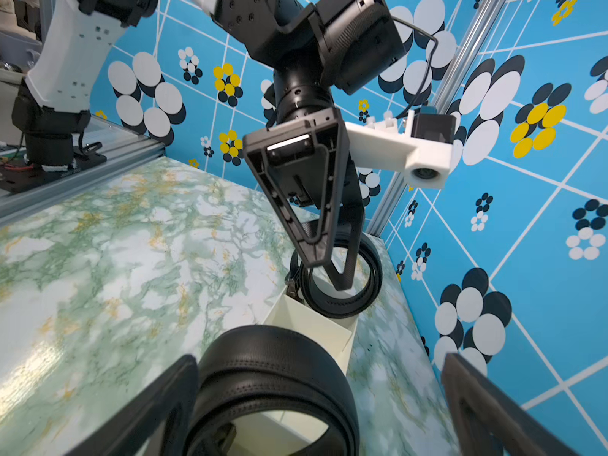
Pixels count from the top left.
where's the belt located at (265, 369) from the tool tip, lateral vertical and depth left: 3.2 cm, down: 6.6 cm, forward: 4.6 cm
